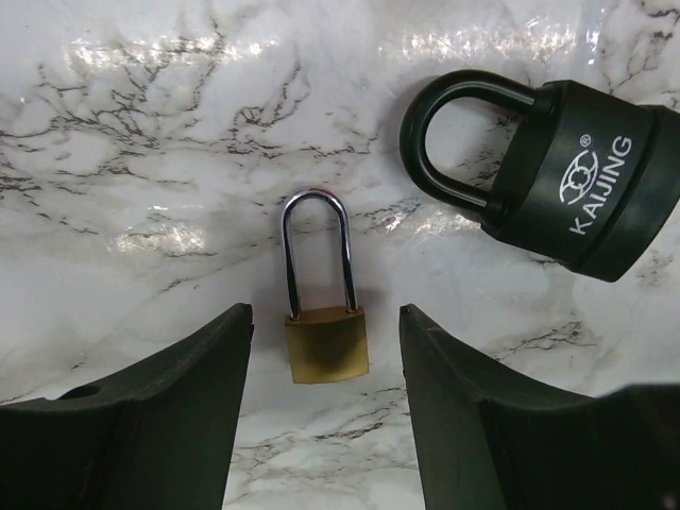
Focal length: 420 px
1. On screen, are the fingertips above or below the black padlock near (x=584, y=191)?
below
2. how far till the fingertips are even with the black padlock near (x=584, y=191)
0.016 m
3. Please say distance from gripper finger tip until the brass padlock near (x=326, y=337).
0.010 m
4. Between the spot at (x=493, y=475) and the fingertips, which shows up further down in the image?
the spot at (x=493, y=475)
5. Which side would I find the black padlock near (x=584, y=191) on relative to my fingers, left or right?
right
